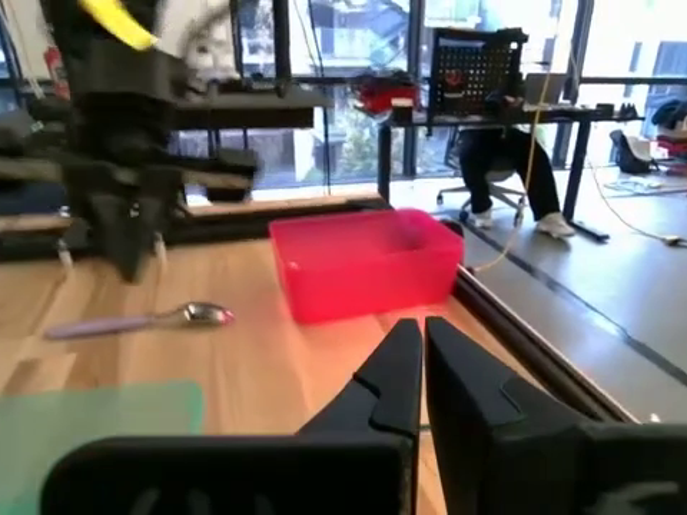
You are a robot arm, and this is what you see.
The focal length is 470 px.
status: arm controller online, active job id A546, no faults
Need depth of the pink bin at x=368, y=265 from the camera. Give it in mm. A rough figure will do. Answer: 439
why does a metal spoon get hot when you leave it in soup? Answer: metal conducts heat well, so heat from the soup travels up the spoon.
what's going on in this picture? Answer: a black gripper is over a wooden tabletop with a spoon and a bright pink bin, and someone is sitting at a desk by big windows in the background.
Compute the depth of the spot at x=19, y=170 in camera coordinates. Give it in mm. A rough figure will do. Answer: 299
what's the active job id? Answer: A546
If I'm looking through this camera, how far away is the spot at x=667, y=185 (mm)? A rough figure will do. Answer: 3853
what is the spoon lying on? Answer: the spoon is lying on the wooden tabletop.
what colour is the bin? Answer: bright pink
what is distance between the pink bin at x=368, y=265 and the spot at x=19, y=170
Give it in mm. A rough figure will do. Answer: 272
